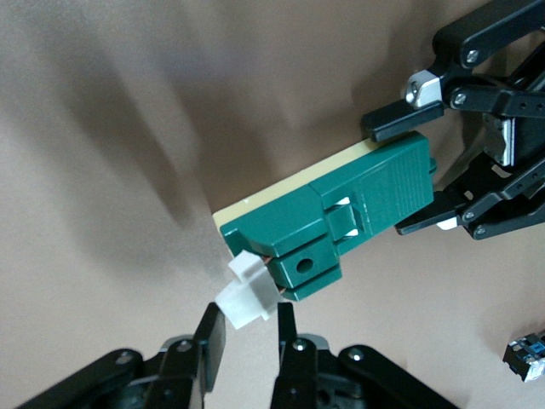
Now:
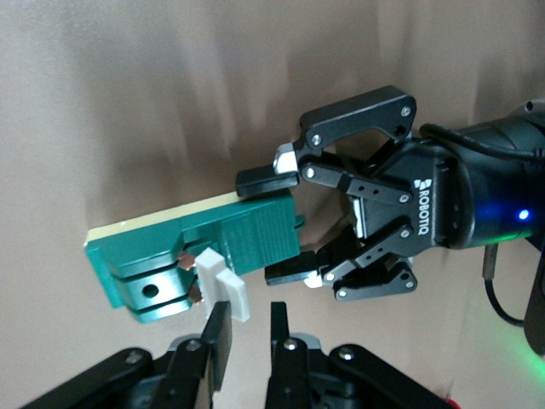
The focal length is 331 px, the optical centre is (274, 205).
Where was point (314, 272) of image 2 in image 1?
[451, 213]
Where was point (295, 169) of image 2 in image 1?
[438, 98]
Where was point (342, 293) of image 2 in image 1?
[481, 231]
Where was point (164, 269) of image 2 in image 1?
[317, 240]
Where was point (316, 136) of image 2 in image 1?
[472, 52]
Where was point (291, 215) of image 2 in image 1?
[427, 158]
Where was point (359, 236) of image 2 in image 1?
[505, 164]
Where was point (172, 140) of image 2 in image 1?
[287, 96]
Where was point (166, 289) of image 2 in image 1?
[320, 261]
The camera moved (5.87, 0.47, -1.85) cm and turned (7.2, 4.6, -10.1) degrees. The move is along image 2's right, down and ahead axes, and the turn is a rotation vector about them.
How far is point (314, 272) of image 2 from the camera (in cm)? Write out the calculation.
Same point in image 1: (451, 213)
Lens distortion: small
With the camera's turn undone = (451, 213) rotated by (-7.2, -4.6, 10.1) degrees = (413, 282)
Disparity in x = 413 − 314 = 99 px
Pixels from centre = 413 − 274 = 139 px
Depth = (focal length × move right − pixels from centre × move ahead) ÷ disparity = (331 × 5.87 − 139 × (-1.85)) ÷ 99 = (1942.97 − (-257.15)) ÷ 99 = 2200.12 ÷ 99 = 22.2 cm
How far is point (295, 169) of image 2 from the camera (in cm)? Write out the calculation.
Same point in image 1: (438, 98)
Lens distortion: small
With the camera's turn undone = (438, 98) rotated by (-7.2, -4.6, 10.1) degrees = (414, 171)
Disparity in x = 414 − 295 = 119 px
Pixels from centre = 414 − 274 = 140 px
Depth = (focal length × move right − pixels from centre × move ahead) ÷ disparity = (331 × 5.87 − 140 × (-1.85)) ÷ 119 = (1942.97 − (-259)) ÷ 119 = 2201.97 ÷ 119 = 18.5 cm
